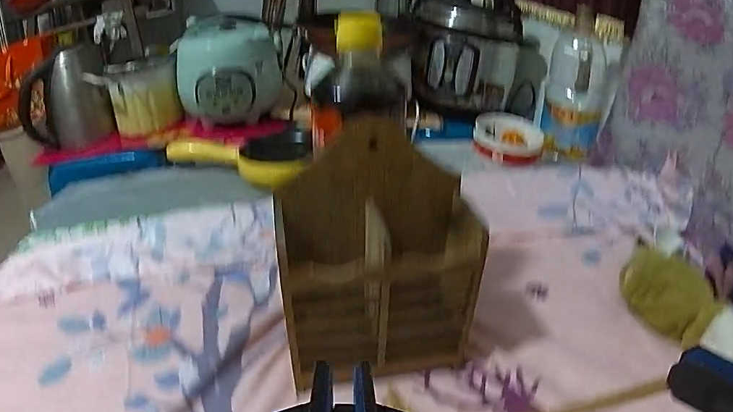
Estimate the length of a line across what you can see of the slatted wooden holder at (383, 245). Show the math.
Physical size ≈ 19.6 cm
Edges: (363, 119), (400, 372)
Size in the image = √((400 - 363)² + (372 - 119)²) = 256 px
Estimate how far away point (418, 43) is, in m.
0.85
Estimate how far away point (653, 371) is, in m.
0.34
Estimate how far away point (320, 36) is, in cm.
75.3
